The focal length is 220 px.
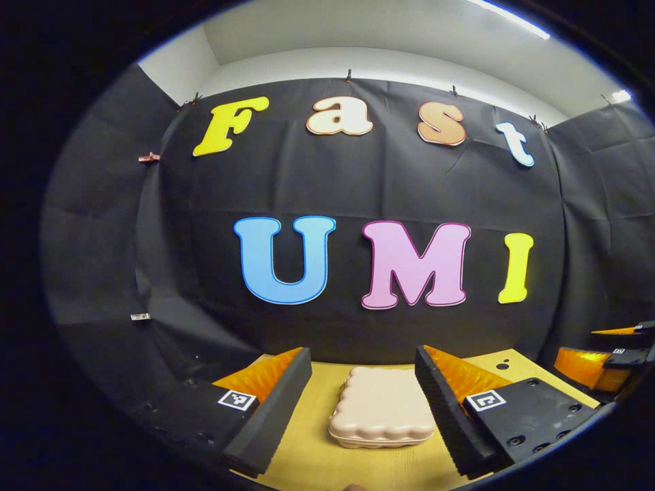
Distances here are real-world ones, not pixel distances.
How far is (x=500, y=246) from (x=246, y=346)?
994 millimetres

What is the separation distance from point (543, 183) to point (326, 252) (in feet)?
3.086

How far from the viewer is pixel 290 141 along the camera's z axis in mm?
668

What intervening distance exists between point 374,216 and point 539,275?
692mm

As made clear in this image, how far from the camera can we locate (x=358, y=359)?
659 mm

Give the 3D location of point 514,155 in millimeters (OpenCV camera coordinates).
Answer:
(757, -454, 597)

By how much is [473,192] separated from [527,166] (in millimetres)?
354

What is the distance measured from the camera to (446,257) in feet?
1.971

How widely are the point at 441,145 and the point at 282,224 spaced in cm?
61.6

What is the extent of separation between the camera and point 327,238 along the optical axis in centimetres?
66.0

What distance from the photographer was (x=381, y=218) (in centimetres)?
64.1

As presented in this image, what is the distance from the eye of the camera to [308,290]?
0.644 m

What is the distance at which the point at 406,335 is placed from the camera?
0.630 m

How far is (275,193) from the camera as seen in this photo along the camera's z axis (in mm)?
668

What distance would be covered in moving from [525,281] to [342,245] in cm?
68.9

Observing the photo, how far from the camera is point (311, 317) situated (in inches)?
26.44

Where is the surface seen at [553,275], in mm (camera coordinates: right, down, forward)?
(887, 134, 516)

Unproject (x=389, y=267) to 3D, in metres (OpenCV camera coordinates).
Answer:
(0.180, 0.074, 0.629)
